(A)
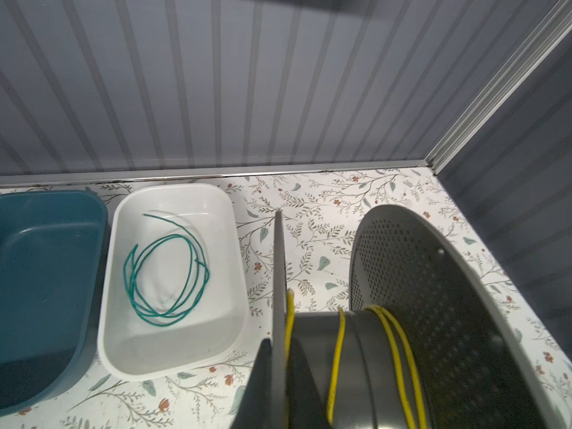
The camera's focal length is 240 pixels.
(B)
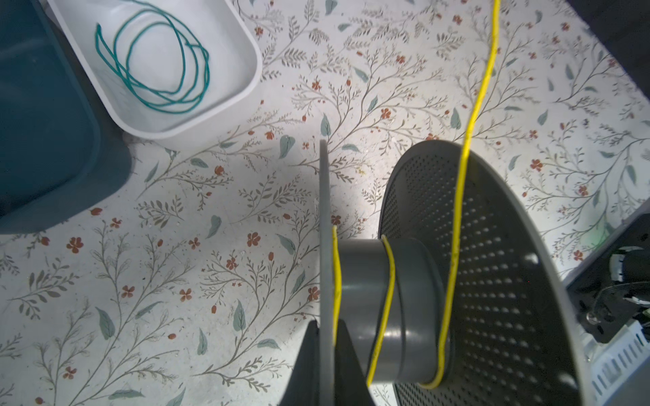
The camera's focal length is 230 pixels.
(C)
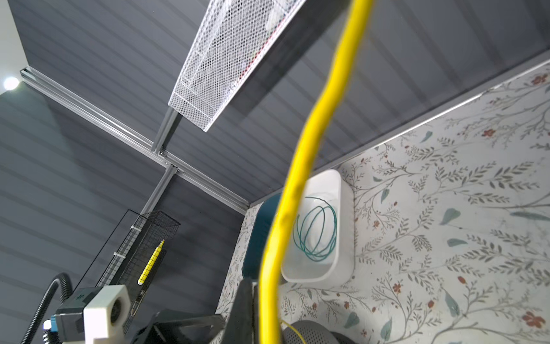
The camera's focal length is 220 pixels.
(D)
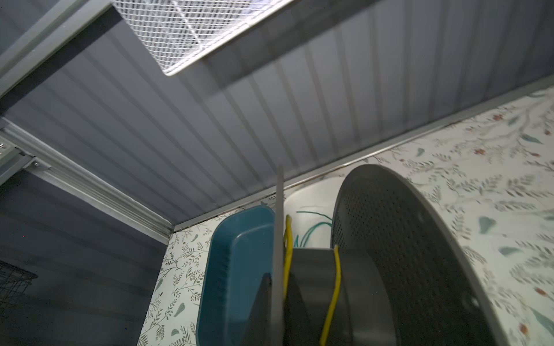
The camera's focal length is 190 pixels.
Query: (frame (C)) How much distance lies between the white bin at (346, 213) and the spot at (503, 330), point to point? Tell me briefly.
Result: My estimate is 9.5 inches.
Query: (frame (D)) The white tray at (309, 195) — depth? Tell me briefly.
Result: That's 16.2 inches.
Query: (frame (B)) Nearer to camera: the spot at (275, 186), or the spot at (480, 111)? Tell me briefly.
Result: The spot at (275, 186) is closer to the camera.
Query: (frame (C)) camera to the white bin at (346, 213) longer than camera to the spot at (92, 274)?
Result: nope
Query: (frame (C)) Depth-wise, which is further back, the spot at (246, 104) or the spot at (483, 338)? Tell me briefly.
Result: The more distant is the spot at (246, 104).
